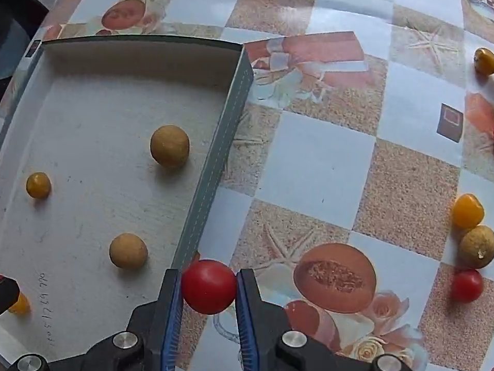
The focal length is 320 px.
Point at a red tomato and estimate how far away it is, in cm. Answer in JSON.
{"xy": [208, 281], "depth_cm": 11.0}
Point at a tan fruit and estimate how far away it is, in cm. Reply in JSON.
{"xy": [474, 249], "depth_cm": 13.2}
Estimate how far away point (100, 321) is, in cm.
21.4
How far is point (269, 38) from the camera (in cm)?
21.6
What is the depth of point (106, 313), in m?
0.214
